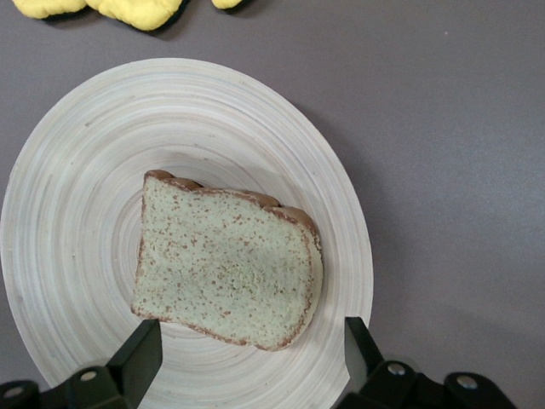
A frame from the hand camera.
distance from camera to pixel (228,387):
0.254 meters
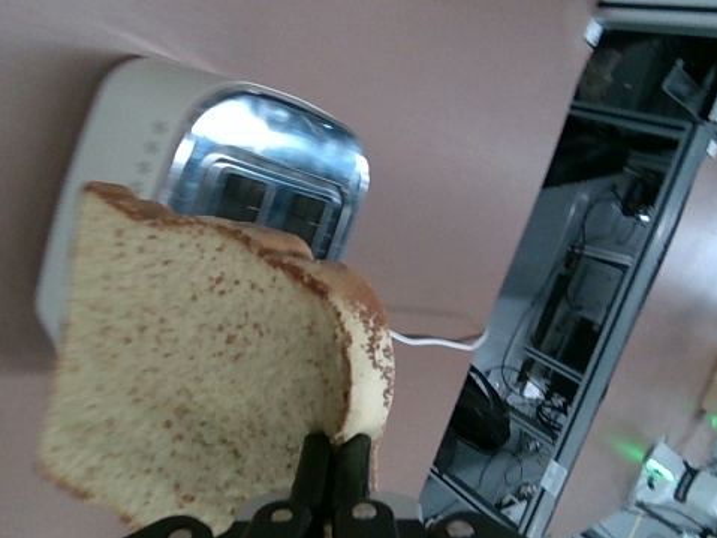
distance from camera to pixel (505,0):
0.700 meters
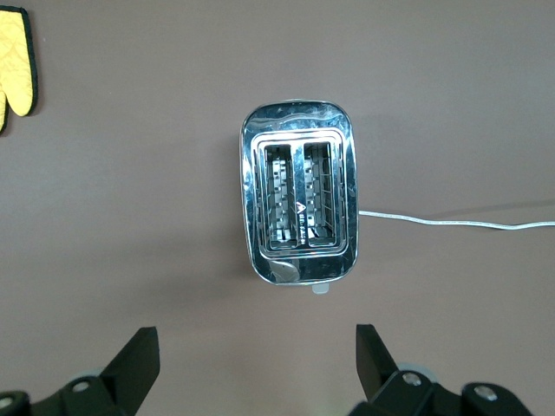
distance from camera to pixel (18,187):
0.612 meters
